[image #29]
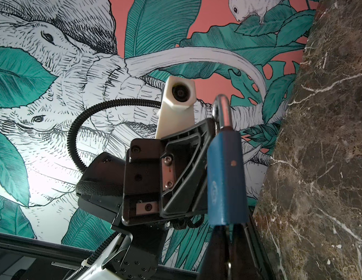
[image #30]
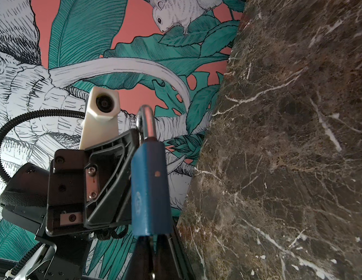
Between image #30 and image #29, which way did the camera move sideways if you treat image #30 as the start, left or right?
left
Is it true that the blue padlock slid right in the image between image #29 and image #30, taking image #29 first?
no
